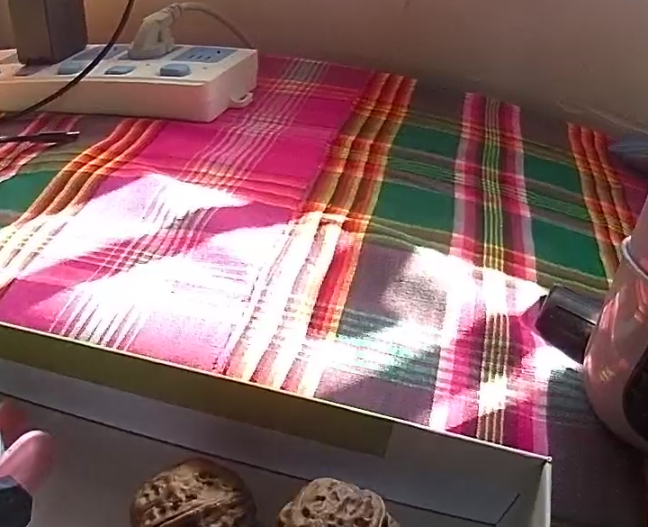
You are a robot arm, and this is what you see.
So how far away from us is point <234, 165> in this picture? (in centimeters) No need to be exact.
28 centimeters

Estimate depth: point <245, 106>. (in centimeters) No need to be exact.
34 centimeters

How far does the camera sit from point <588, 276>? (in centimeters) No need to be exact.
23 centimeters

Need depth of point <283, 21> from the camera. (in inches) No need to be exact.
17 inches

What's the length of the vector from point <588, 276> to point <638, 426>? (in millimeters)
103 millimeters

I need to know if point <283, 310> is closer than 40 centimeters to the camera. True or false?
true

